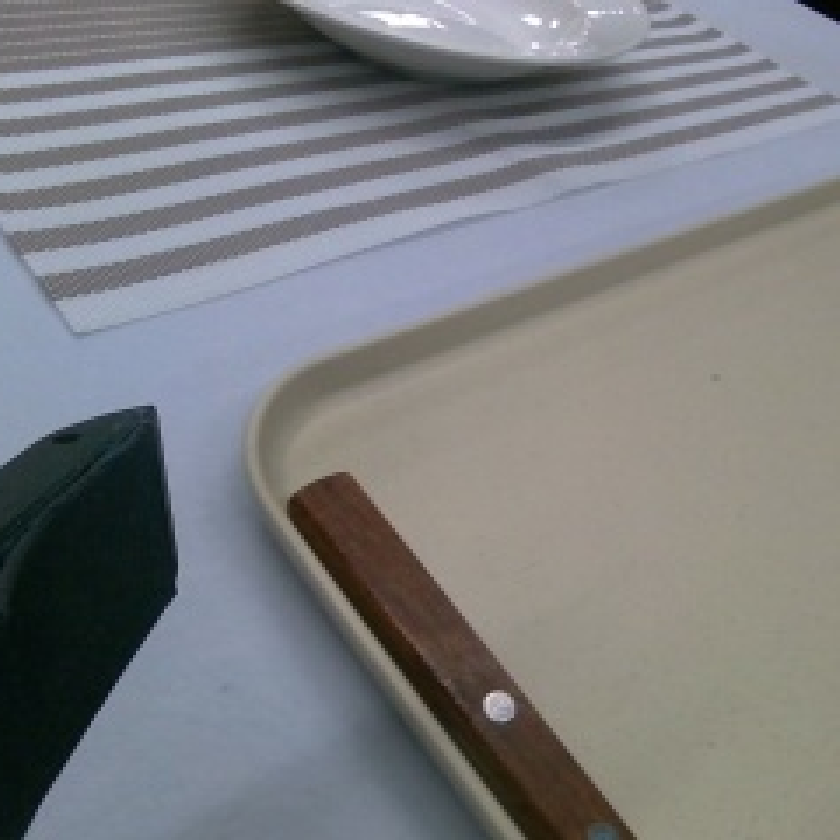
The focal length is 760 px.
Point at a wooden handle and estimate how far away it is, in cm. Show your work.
Pixel: (533, 778)
Edge pixels: (426, 695), (486, 648)
Span in the image = √((486 − 426)² + (695 − 648)²) = 76 px
True span ≈ 1.4 cm
Depth = focal length × true span ÷ span in the image = 760 × 1.4 ÷ 76 = 14.0 cm
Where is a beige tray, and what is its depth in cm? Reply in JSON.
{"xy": [638, 446], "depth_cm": 20.9}
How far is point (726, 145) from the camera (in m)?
0.38
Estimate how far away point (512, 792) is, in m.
0.13
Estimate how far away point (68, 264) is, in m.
0.22
